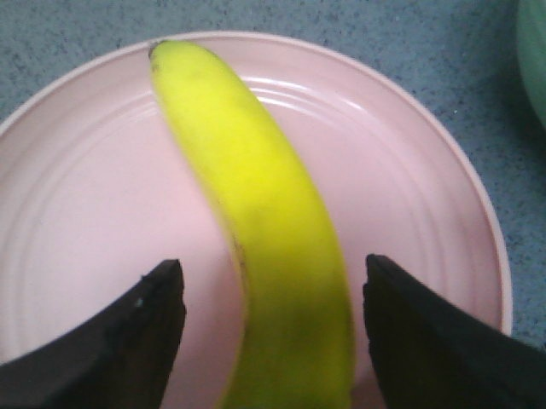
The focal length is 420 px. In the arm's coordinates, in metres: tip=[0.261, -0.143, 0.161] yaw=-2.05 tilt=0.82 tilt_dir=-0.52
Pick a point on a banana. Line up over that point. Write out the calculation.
Banana: at (256, 221)
Where the gripper would land: (269, 312)
Offset right in the image: about -0.005 m
Offset up in the image: about 0.029 m
Image right, in the arm's axes = (cos(yaw), sin(yaw)) = (cos(-2.05), sin(-2.05)) = (-0.461, -0.887)
Image up, in the arm's axes = (-sin(yaw), cos(yaw)) = (0.887, -0.461)
Move = offset right * image right + offset up * image up = -0.005 * (-0.461, -0.887) + 0.029 * (0.887, -0.461) = (0.028, -0.009) m
Goal = tip + move = (0.261, -0.143) + (0.028, -0.009) = (0.289, -0.152) m
Length of the move = sqrt(0.028^2 + (-0.009)^2) = 0.029 m
Lined up before moving (within 0.02 m)? 0.029 >= 0.02, so no
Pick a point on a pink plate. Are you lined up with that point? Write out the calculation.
Pink plate: at (410, 170)
Where the gripper would land: (269, 312)
Offset right in the image: about 0.064 m
Offset up in the image: about 0.070 m
Image right, in the arm's axes = (cos(yaw), sin(yaw)) = (cos(-2.05), sin(-2.05)) = (-0.461, -0.887)
Image up, in the arm's axes = (-sin(yaw), cos(yaw)) = (0.887, -0.461)
Move = offset right * image right + offset up * image up = 0.064 * (-0.461, -0.887) + 0.070 * (0.887, -0.461) = (0.033, -0.089) m
Goal = tip + move = (0.261, -0.143) + (0.033, -0.089) = (0.294, -0.232) m
Length of the move = sqrt(0.033^2 + (-0.089)^2) = 0.095 m
Lined up (within 0.02 m)? 0.095 >= 0.02, so no
